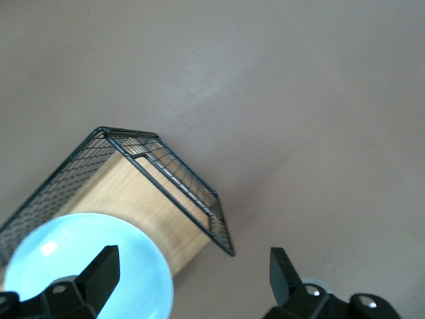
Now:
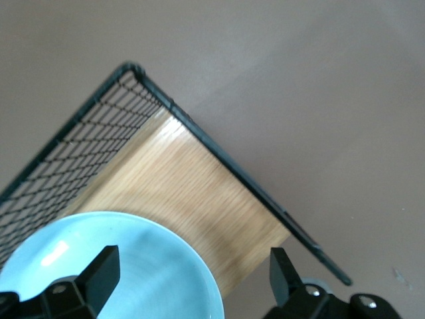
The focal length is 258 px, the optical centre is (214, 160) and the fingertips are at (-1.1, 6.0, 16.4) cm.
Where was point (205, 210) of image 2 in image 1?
[160, 211]
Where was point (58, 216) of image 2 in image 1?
[54, 216]
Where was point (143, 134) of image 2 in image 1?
[116, 158]
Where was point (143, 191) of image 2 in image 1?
[115, 198]
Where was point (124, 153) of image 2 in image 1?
[102, 171]
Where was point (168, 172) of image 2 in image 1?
[133, 185]
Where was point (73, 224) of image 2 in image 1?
[65, 222]
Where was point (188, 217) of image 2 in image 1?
[148, 217]
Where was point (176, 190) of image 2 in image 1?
[139, 197]
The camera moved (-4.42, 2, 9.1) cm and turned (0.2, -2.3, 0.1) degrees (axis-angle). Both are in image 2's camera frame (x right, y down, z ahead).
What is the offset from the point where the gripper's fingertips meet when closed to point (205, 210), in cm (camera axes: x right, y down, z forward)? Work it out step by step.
In image 1: (160, 211)
Lens distortion: small
With the camera's turn undone = (160, 211) rotated by (-0.2, 2.3, -0.1) degrees = (171, 212)
Shift in x = 171 - 205 = -34 px
Pixels from centre = 171 - 214 = -43 px
Depth = (focal length * move right - pixels from centre * move ahead) / shift = (258 * (-4.42) - (-43) * 9.1) / (-34) = (-1140.36 - (-391.3)) / (-34) = -749.06 / (-34) = 22.0 cm
Right of the camera = (x - centre x) * depth / focal length = (205 - 214) * 22.0 / 258 = -0.8 cm
Down from the camera = (y - centre y) * depth / focal length = (210 - 160) * 22.0 / 258 = 4.3 cm
From the fingertips = (right, down, depth) - fingertips = (-0.8, 4.3, 22.0) - (-1.1, 6.0, 16.4) = (0.3, -1.7, 5.6) cm
Between the fingers? no
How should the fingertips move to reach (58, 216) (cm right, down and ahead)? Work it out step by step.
In image 1: (54, 216)
Lens distortion: small, but the parallax is too slight for a reliable depth
Depth ≈ 21.7 cm
Right of the camera = (x - centre x) * depth / focal length = (58 - 214) * 21.7 / 258 = -13.1 cm
Down from the camera = (y - centre y) * depth / focal length = (216 - 160) * 21.7 / 258 = 4.7 cm
From the fingertips = (right, down, depth) - fingertips = (-13.1, 4.7, 21.7) - (-1.1, 6.0, 16.4) = (-12.0, -1.3, 5.3) cm
Between the fingers? no
